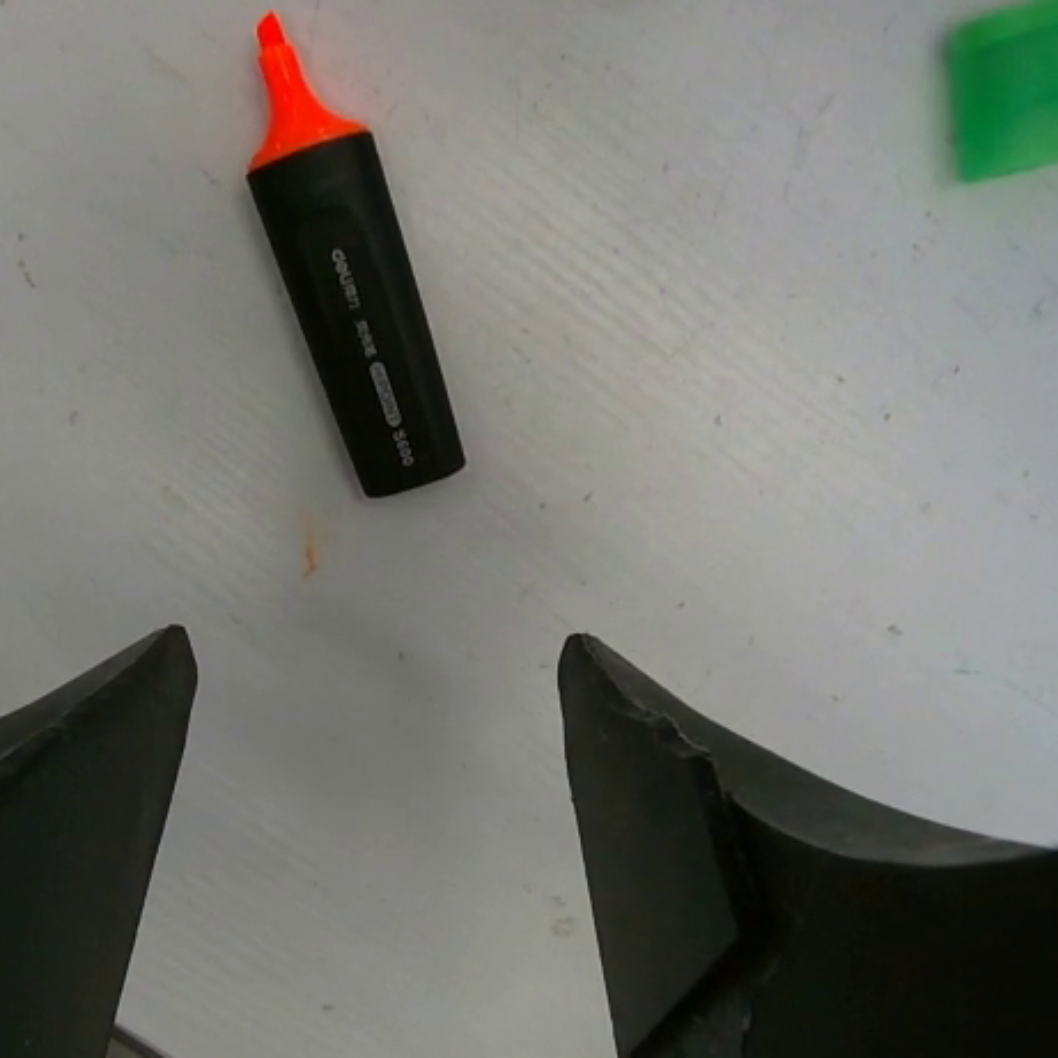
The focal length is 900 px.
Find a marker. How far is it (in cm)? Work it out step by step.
Location: (354, 313)
Edge pixels: (277, 270), (401, 234)
Apparent span = sqrt((401 - 277)^2 + (270 - 234)^2) = 129 px
True span: about 2.7 cm
Distance from the camera = focal length * true span / apparent span = 900 * 2.7 / 129 = 18.8 cm
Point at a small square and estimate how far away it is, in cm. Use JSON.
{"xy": [1027, 83], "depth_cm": 17.5}
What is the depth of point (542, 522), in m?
0.21
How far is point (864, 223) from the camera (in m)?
0.19
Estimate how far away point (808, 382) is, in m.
0.20
